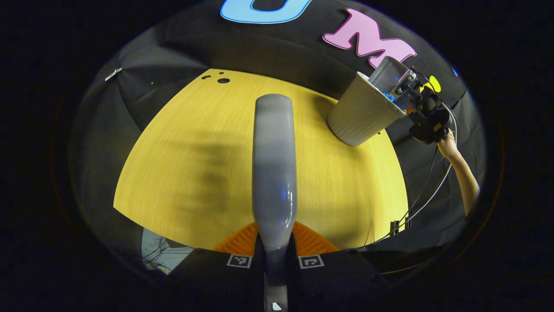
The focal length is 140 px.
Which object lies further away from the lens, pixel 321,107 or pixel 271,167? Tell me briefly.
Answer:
Farther: pixel 321,107
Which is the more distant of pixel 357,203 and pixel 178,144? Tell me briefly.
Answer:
pixel 357,203
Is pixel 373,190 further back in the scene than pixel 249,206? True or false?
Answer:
true
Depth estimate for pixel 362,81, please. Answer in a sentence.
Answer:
The camera is 21.2 cm from pixel 362,81.
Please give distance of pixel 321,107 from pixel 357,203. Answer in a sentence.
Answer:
My estimate is 35.3 cm.
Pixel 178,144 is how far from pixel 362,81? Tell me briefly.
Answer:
Close to 41.7 cm.
